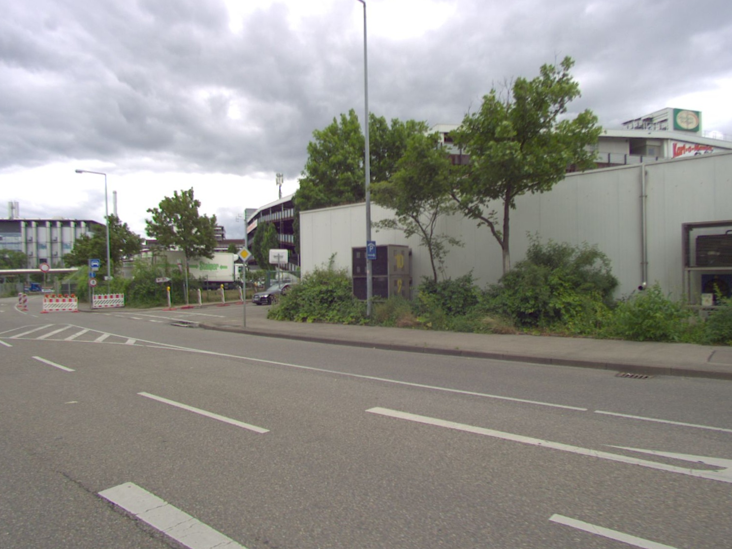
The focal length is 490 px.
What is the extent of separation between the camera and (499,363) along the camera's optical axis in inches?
383

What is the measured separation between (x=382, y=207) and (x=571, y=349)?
11241mm

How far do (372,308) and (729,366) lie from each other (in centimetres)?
1071

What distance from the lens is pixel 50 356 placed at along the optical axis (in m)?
10.9

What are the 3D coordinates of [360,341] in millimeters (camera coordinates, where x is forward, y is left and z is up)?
(13080, 168, -1731)

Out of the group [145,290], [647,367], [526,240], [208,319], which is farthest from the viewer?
[145,290]

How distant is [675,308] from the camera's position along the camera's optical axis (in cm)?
1109

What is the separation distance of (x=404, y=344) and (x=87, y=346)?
27.1 ft

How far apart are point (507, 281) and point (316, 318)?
7193 mm

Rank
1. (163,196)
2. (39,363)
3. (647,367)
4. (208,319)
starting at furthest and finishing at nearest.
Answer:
(163,196), (208,319), (39,363), (647,367)

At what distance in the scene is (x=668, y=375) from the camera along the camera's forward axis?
822cm

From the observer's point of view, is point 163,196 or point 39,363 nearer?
point 39,363

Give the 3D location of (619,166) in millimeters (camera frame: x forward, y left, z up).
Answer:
(14834, -7474, 3109)

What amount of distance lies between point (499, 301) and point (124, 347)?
10.1 m

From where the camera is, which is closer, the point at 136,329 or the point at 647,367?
the point at 647,367

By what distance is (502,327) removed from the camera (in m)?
13.3

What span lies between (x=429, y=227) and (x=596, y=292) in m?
6.74

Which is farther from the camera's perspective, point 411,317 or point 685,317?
point 411,317

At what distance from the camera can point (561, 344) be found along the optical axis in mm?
10886

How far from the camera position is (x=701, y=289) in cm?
1172

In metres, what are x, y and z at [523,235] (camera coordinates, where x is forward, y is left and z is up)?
(16.57, -5.22, 1.27)

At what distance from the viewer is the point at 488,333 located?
1322 cm

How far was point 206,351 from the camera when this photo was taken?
1130 cm
